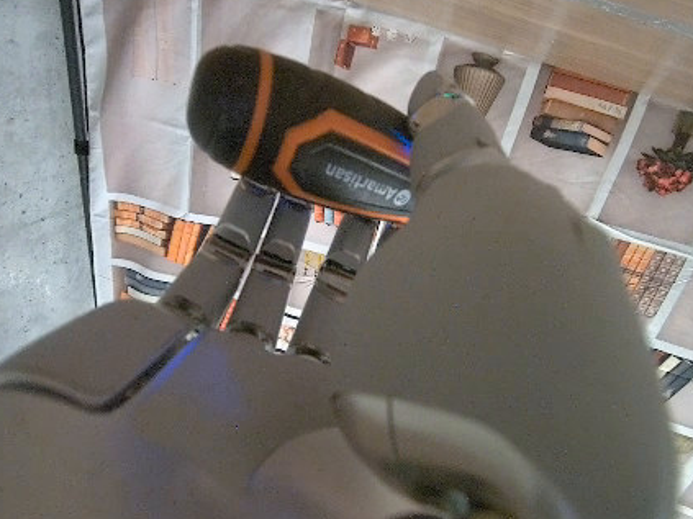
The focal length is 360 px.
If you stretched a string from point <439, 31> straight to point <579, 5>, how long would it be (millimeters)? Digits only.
254
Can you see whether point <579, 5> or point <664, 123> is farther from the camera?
point <664, 123>
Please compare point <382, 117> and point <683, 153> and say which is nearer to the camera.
point <382, 117>
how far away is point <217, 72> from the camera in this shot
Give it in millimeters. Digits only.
104
